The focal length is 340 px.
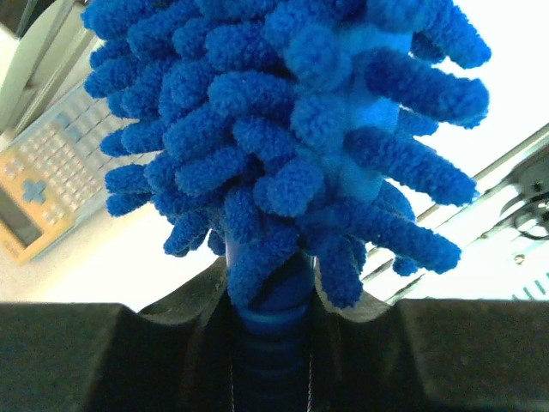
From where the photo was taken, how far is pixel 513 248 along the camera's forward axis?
0.924 ft

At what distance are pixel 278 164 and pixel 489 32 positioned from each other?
27.1cm

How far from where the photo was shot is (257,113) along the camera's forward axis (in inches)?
2.66

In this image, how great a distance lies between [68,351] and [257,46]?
0.190 feet

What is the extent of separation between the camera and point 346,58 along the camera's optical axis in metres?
0.061

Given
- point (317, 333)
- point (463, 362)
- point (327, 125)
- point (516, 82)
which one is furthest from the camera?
point (516, 82)

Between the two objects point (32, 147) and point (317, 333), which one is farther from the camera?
point (32, 147)

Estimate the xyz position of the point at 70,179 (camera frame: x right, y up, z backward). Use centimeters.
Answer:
(-16.1, 2.0, -26.4)

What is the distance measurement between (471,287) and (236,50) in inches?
12.07

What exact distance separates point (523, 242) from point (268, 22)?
1.015 ft

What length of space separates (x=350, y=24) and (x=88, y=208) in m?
0.267

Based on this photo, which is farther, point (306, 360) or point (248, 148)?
point (306, 360)

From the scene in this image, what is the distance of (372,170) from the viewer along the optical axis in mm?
72

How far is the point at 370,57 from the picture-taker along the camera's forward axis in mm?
64

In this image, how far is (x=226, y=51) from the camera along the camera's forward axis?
0.212 ft

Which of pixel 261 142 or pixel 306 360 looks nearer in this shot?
pixel 261 142

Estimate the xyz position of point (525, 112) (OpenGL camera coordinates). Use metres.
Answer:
(0.197, 0.073, -0.262)

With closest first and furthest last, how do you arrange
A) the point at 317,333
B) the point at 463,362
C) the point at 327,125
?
the point at 463,362
the point at 327,125
the point at 317,333

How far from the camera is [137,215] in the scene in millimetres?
286

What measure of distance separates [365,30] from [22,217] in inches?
12.25

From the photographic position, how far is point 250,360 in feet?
0.319

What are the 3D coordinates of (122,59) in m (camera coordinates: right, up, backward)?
(-0.036, 0.034, -0.078)

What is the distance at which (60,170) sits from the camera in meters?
0.263
